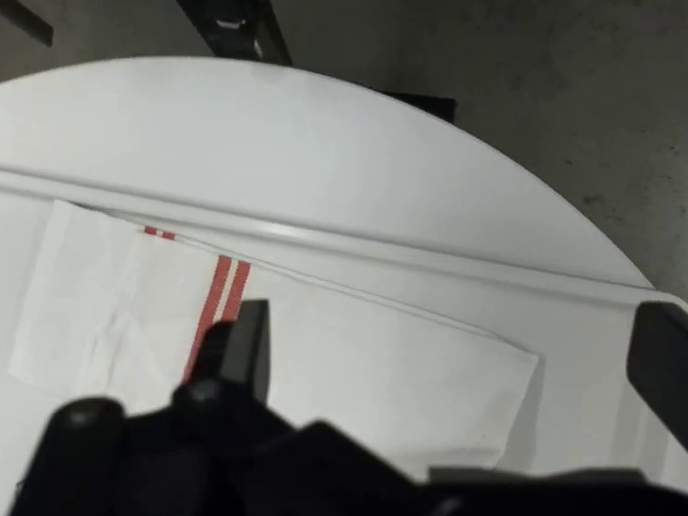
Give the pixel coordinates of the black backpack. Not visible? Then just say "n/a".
n/a
